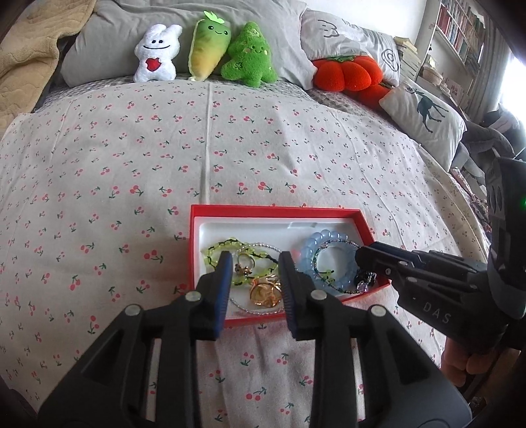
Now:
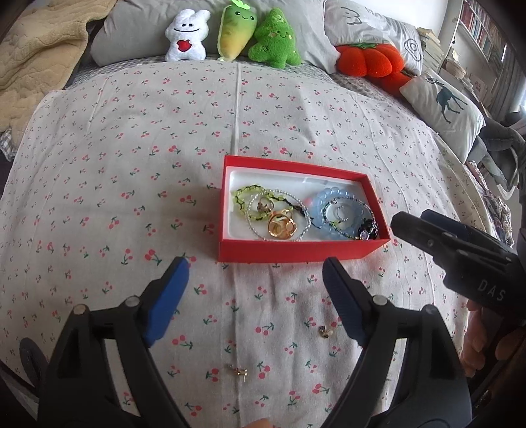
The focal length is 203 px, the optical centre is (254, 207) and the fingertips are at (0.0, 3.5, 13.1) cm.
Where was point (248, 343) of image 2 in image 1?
[240, 411]
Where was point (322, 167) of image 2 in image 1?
[309, 207]
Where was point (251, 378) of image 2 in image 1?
out of view
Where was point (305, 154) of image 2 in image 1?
[287, 188]
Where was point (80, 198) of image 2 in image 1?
[40, 248]
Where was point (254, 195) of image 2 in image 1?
[230, 253]
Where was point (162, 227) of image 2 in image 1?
[126, 290]
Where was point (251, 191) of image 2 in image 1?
[226, 247]
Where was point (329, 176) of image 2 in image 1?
[318, 217]
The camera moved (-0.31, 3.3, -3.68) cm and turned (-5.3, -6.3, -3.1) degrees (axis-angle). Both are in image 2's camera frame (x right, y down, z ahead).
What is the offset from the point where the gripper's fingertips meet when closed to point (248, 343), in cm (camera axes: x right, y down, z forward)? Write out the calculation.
Same point in image 1: (240, 411)
Lens distortion: too large to triangulate
Depth by eye ≈ 15.4 cm
Right of the camera ≈ -0.5 cm
Down from the camera ≈ 12.4 cm
From the fingertips = (right, down, depth) − fingertips = (-0.5, 12.4, 15.4) − (0.0, 3.5, 13.1) = (-0.5, 8.9, 2.3) cm
Would closing now pinch that exact spot? no
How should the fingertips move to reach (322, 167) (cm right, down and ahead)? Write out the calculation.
Same point in image 1: (309, 207)
Lens distortion: too large to triangulate
Depth by eye ≈ 21.7 cm
Right of the camera ≈ 7.6 cm
Down from the camera ≈ -4.6 cm
From the fingertips = (right, down, depth) − fingertips = (7.6, -4.6, 21.7) − (0.0, 3.5, 13.1) = (7.6, -8.1, 8.6) cm
Would closing now pinch that exact spot? no
